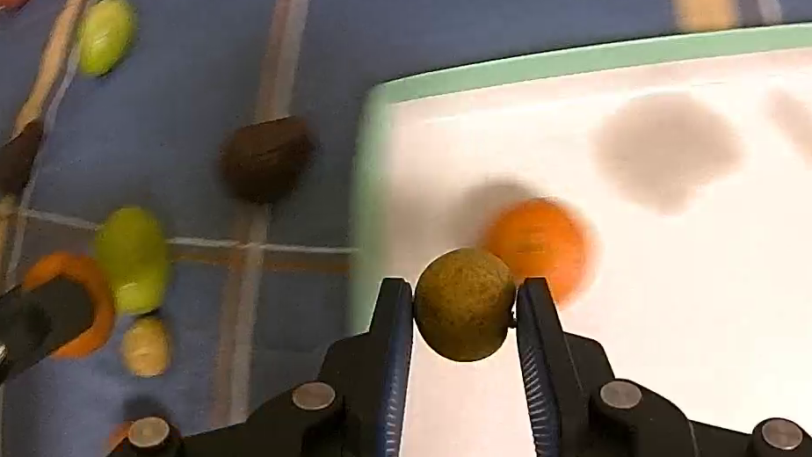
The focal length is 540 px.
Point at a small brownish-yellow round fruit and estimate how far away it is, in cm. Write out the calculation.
Location: (467, 287)
Edge pixels: (451, 358), (474, 248)
Size in the image = sqrt((474 - 451)^2 + (358 - 248)^2) = 112 px
Actual size: about 2.5 cm
Distance from the camera = focal length * actual size / size in the image = 540 * 2.5 / 112 = 12.1 cm
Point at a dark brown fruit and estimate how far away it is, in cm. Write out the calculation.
Location: (267, 156)
Edge pixels: (260, 123), (277, 200)
Size in the image = sqrt((277 - 260)^2 + (200 - 123)^2) = 79 px
Actual size: about 3.4 cm
Distance from the camera = focal length * actual size / size in the image = 540 * 3.4 / 79 = 23.2 cm
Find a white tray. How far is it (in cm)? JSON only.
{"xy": [750, 180], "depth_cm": 18.8}
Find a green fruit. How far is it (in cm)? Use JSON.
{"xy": [131, 248], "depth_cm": 20.3}
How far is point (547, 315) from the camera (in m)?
0.10
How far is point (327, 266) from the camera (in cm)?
21.3
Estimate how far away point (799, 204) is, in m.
0.18
